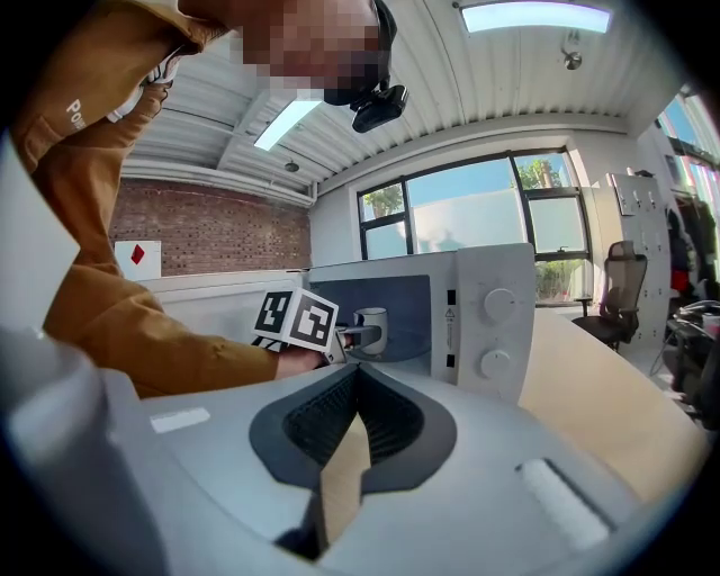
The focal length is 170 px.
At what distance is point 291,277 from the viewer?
14.07 inches

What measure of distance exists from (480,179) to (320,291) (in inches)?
107.26

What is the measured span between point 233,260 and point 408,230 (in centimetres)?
284.6

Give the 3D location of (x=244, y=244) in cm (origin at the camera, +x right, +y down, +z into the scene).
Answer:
(-193.0, -63.9, 246.0)

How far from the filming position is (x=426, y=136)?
182.6 centimetres

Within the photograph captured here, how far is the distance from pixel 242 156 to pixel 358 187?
195.1 centimetres

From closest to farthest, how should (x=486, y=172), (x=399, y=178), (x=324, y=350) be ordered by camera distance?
(x=324, y=350) → (x=486, y=172) → (x=399, y=178)

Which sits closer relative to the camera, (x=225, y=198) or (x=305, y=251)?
(x=225, y=198)

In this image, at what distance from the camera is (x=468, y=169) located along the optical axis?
1933 mm

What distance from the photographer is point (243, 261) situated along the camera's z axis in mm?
2456

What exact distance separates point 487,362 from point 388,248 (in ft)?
9.05

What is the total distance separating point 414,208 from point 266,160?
243.6cm

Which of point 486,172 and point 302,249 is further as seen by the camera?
point 302,249

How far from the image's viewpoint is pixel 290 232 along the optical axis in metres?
3.13

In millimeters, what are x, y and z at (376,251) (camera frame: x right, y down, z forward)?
(270, -568, 2985)

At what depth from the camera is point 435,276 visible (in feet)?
0.78

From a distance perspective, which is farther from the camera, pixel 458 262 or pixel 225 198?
pixel 225 198

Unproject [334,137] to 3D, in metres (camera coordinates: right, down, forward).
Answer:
(-0.360, -1.983, 1.883)

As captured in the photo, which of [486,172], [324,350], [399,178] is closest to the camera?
[324,350]

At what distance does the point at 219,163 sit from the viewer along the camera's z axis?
1.64 m

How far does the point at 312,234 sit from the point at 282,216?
0.68 meters

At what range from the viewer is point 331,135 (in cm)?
183.2

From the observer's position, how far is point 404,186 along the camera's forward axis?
2.50 metres
